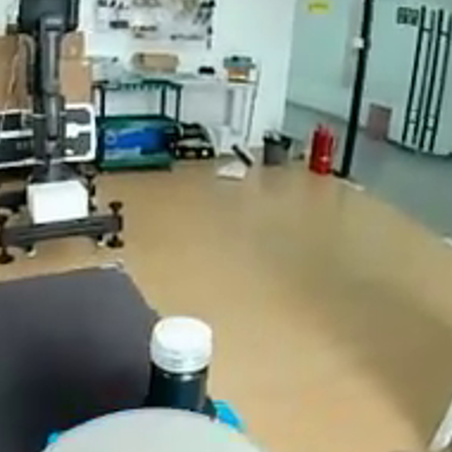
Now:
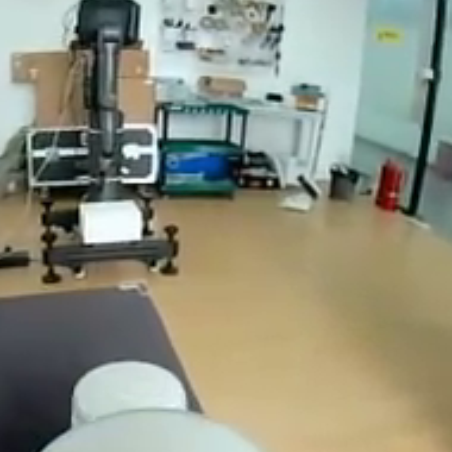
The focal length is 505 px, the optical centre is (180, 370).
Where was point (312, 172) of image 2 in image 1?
[246, 140]
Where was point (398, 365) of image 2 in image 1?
[336, 319]
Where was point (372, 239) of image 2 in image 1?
[306, 201]
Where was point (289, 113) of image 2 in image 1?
[221, 84]
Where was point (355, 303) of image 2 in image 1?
[293, 264]
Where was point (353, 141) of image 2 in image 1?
[284, 108]
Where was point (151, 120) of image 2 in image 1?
[87, 99]
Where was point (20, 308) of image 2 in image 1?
[22, 291]
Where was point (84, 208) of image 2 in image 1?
[31, 189]
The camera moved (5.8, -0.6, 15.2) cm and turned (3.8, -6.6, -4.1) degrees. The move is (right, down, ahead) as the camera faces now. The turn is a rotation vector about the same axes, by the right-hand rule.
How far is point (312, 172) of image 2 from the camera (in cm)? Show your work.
Match in image 1: (246, 140)
Lens distortion: too large to triangulate
Depth ≈ 415.8 cm
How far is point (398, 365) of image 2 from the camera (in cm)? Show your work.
Match in image 1: (336, 319)
Lens distortion: too large to triangulate
Depth ≈ 195.8 cm
